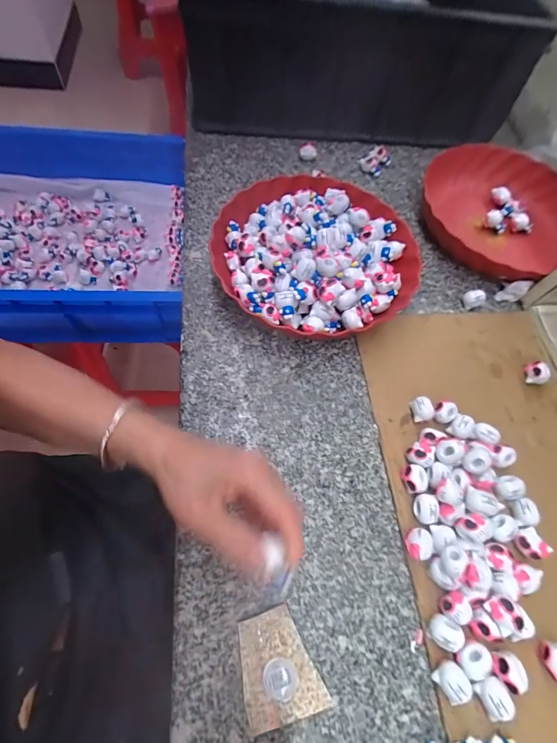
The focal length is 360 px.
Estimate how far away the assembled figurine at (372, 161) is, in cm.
55.5
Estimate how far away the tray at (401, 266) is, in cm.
43.2
